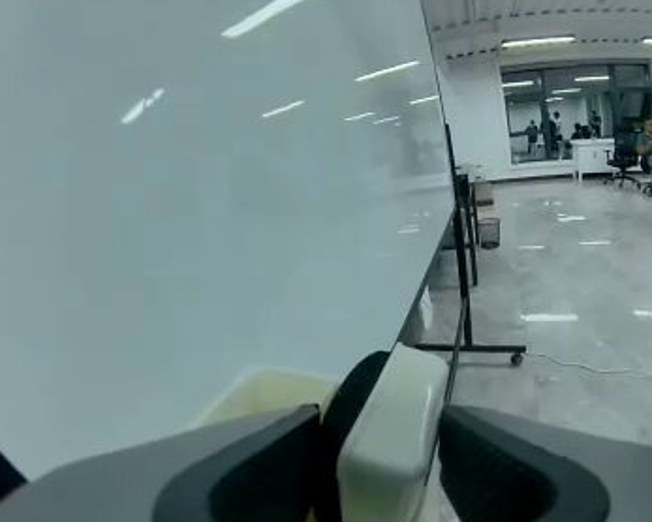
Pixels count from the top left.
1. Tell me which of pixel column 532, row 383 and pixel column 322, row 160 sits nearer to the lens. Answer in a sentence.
The closer one is pixel column 322, row 160.
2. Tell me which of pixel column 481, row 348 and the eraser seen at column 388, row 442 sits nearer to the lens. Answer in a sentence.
The closer one is the eraser seen at column 388, row 442.
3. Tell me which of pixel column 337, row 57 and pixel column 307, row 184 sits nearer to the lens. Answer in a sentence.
The closer one is pixel column 307, row 184.
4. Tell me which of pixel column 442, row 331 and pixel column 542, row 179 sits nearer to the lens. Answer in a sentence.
The closer one is pixel column 442, row 331.
